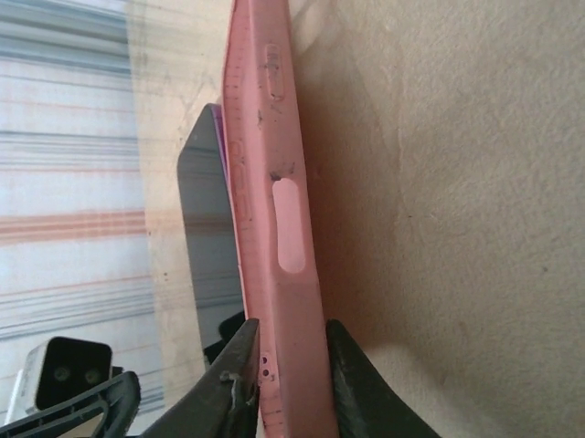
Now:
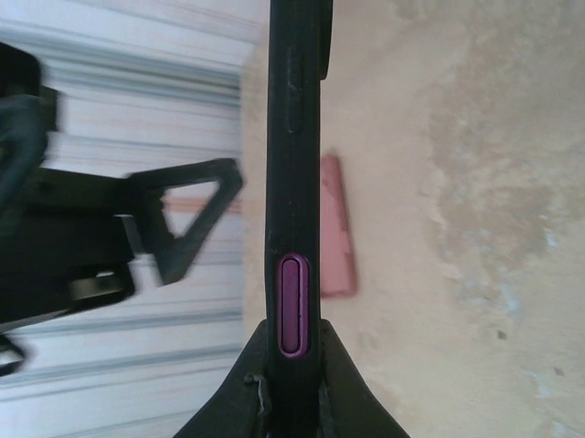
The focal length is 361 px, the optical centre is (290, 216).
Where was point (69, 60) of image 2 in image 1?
out of view
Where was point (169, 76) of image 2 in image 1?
out of view
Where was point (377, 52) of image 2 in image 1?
out of view
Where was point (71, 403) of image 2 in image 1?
out of view
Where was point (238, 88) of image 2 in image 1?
[128, 43]
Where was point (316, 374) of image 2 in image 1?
on the gripper
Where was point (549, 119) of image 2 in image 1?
out of view
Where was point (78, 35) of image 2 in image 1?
out of view
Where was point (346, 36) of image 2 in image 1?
out of view
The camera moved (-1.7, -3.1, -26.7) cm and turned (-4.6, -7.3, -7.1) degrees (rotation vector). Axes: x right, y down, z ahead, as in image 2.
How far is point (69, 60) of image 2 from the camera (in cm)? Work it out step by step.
Same point in image 1: out of view, so can't triangulate
Estimated depth ≈ 64.0 cm
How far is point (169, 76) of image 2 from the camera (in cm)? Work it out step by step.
Same point in image 1: out of view, so can't triangulate
Estimated depth ≈ 70.7 cm
